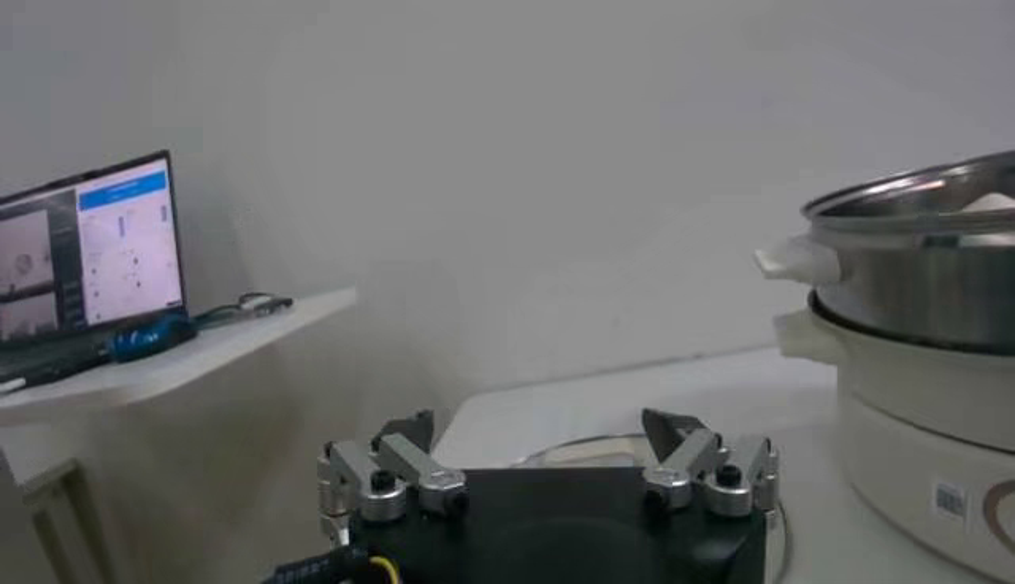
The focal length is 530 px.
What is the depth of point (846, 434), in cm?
39.0
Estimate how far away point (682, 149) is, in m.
0.70
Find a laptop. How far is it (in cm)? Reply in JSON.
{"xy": [89, 234], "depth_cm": 79.1}
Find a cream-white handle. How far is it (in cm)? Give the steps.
Location: (798, 261)
Opposite edges: (755, 260), (838, 260)
Span in the image = 838 − 755 = 83 px
True span ≈ 5.7 cm
Depth = focal length × true span ÷ span in the image = 530 × 5.7 ÷ 83 = 36.4 cm
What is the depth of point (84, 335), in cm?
78.0
